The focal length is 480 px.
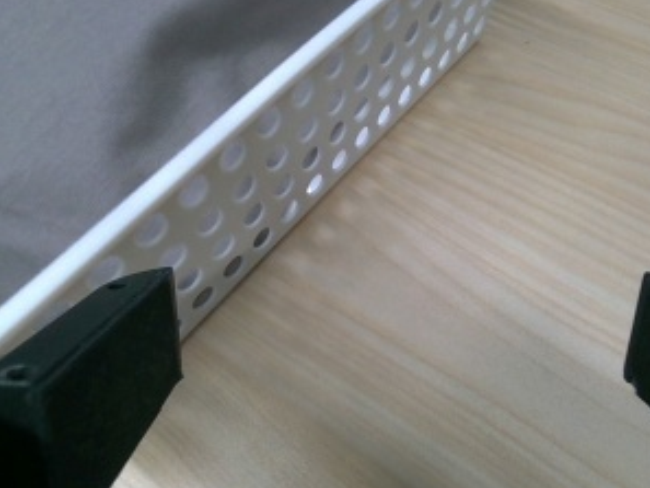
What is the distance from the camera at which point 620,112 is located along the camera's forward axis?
20.1 cm

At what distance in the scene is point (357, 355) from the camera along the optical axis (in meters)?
0.160

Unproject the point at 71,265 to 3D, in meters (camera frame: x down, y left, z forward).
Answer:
(0.004, 0.047, 0.092)

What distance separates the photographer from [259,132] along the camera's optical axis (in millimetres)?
131

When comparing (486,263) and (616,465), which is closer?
(616,465)

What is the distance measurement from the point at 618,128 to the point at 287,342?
0.165 m

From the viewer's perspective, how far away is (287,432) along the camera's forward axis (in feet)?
0.495

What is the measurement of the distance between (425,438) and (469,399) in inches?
0.75

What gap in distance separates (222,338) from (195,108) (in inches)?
3.87

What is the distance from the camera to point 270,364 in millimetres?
161

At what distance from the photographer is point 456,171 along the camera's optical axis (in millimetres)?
192

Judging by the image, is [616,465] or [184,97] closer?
[616,465]

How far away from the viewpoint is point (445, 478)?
140 millimetres

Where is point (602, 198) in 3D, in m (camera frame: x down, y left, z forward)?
(-0.018, -0.110, 0.181)

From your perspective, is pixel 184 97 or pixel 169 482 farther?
pixel 184 97

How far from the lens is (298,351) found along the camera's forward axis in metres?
0.163

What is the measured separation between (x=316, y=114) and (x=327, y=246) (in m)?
0.052
